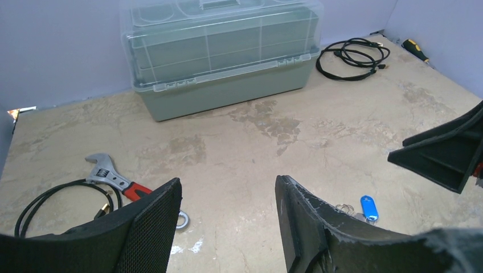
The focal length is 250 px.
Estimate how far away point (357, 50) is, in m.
0.78
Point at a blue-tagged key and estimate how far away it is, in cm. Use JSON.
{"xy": [369, 210], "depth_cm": 42.8}
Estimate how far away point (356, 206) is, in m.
0.44
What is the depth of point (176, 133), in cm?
55.1
